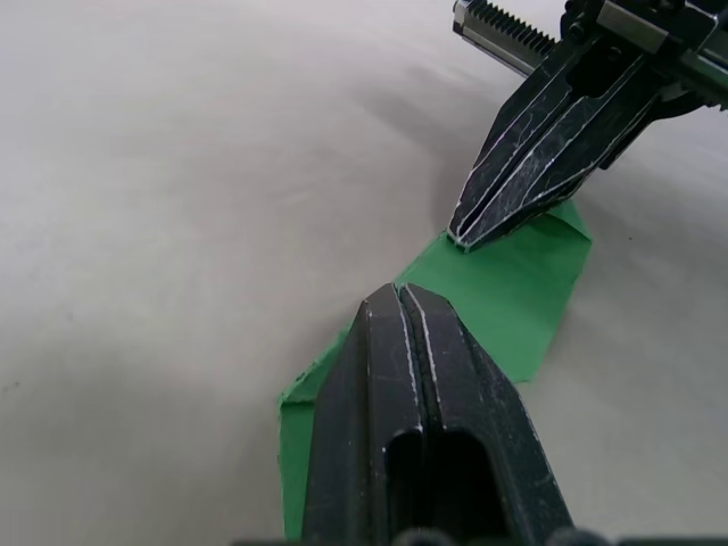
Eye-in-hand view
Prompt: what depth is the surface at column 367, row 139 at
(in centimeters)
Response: 15.3 centimeters

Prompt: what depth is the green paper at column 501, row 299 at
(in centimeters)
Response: 11.6 centimeters

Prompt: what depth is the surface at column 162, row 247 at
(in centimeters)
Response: 10.9 centimeters

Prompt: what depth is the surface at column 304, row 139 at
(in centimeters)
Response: 14.7 centimeters

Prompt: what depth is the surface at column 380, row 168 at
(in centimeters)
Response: 14.2 centimeters

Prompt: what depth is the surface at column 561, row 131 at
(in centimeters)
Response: 11.8 centimeters

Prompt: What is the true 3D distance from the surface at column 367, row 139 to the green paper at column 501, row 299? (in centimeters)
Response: 7.3 centimeters

